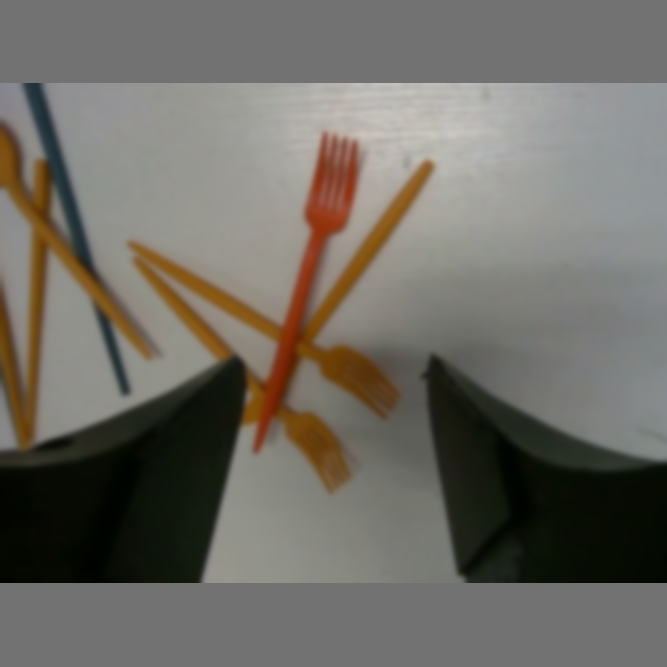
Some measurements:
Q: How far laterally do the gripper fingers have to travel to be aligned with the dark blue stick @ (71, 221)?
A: Left 160 mm
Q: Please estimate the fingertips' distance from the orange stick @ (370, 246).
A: 96 mm
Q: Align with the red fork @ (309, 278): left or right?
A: Left
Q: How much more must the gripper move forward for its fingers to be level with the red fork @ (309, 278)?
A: 81 mm
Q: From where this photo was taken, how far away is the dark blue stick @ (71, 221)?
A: 256 mm
